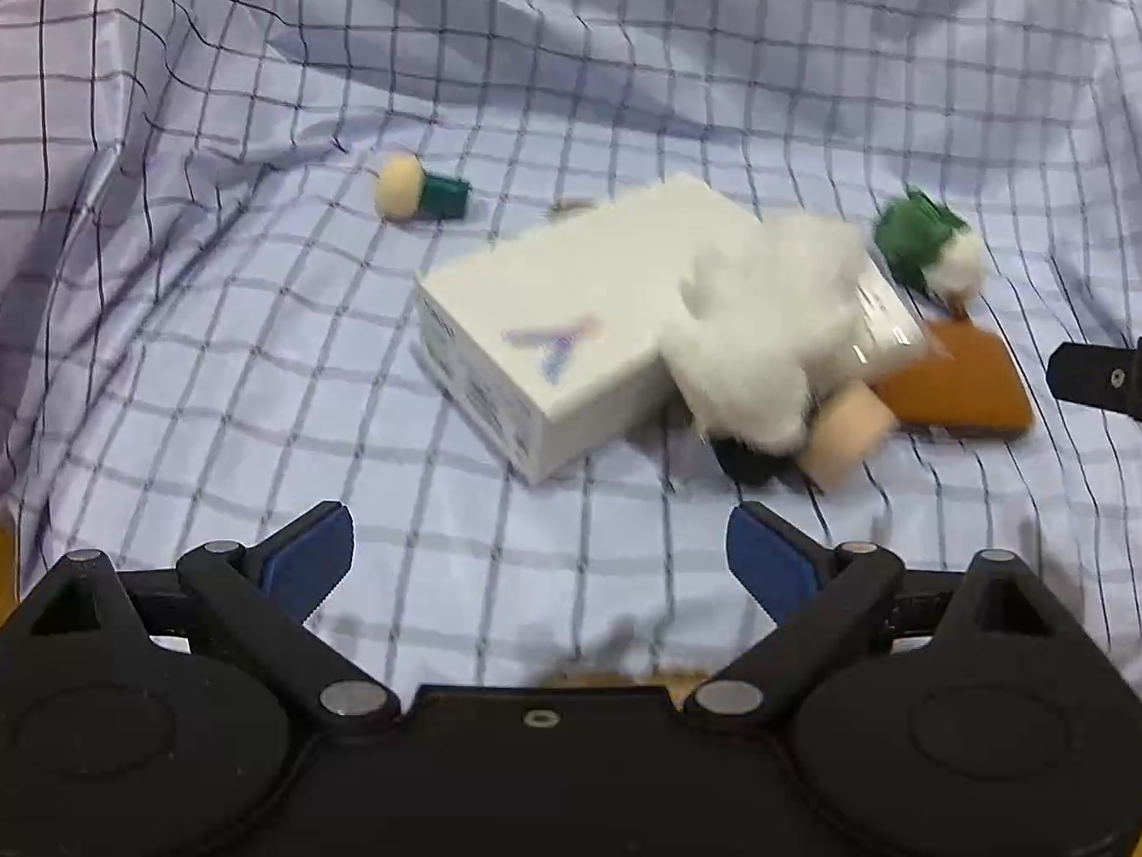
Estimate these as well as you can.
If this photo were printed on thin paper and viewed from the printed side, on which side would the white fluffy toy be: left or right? right
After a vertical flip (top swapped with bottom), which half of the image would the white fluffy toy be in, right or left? right
